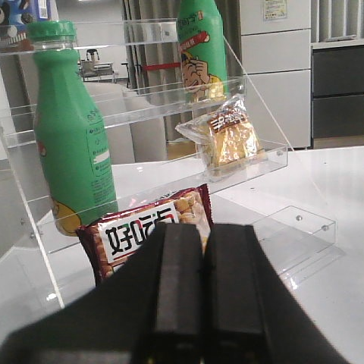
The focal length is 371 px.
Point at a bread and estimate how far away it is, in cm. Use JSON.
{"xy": [227, 140], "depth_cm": 49.0}
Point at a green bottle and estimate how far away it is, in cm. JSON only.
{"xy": [71, 143], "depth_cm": 35.0}
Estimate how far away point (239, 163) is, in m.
0.496
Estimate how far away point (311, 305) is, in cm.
40.0
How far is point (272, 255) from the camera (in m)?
0.498
